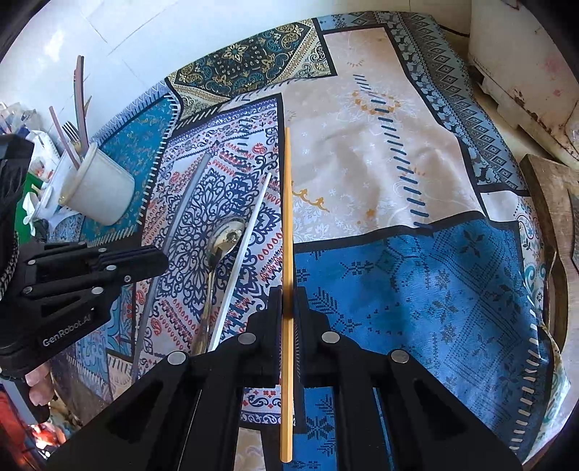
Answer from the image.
How distant is the tan wooden chopstick at (287,217) from the patchwork tablecloth at (415,290) in millimetres?
Approx. 96 mm
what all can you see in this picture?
there's a black gripper, a few long thin sticks, a spoon, a white cup with utensils in it and a patterned cloth.
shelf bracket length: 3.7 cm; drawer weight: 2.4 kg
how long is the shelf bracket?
the shelf bracket is 3.7 cm long.
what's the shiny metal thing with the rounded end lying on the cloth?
a metal spoon
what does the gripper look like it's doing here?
it looks like it's picking up or moving a long thin stick over the table.
